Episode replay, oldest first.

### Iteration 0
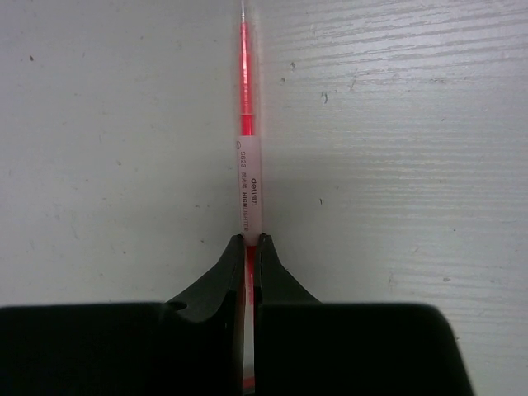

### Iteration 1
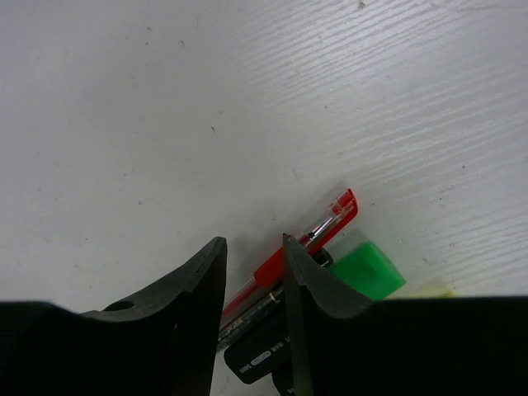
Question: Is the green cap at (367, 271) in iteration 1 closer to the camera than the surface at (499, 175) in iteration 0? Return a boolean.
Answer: False

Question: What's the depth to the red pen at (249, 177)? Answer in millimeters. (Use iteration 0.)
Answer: 146

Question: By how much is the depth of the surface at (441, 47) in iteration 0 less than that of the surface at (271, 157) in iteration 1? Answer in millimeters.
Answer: 38

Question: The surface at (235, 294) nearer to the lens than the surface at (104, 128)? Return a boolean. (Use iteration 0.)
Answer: True

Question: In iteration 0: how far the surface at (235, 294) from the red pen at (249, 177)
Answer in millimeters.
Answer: 72

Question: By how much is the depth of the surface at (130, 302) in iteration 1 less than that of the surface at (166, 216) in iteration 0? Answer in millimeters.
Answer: 85

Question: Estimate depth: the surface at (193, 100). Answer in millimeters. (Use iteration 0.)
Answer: 146

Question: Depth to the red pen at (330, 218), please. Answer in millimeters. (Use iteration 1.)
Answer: 160

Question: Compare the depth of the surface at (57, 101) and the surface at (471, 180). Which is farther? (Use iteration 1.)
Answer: surface at (57, 101)

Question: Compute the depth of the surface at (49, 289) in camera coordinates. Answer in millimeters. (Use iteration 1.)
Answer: 210

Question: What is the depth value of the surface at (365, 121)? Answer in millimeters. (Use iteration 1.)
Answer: 149

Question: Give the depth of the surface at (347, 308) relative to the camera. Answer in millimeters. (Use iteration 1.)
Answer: 68

